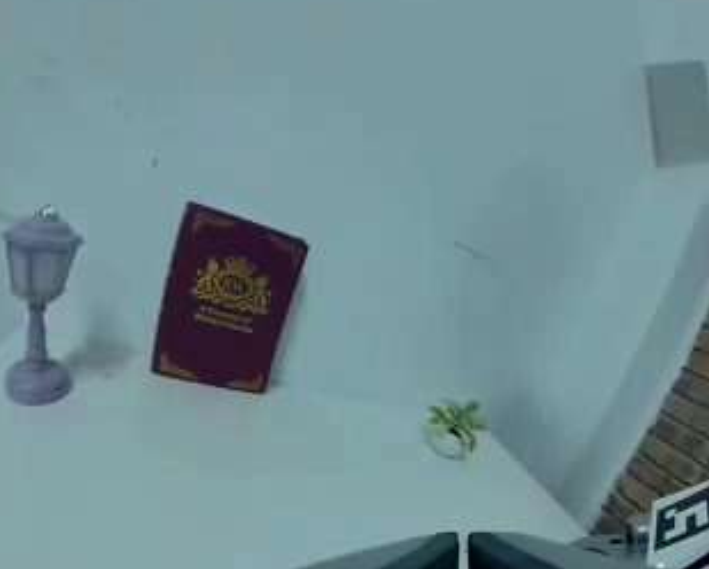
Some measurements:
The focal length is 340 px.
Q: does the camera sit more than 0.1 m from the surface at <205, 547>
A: yes
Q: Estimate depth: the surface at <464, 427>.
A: 44.3 cm
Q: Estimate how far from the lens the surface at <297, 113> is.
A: 47.1 cm
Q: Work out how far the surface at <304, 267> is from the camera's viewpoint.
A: 51.8 cm
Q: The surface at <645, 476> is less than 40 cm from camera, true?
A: no
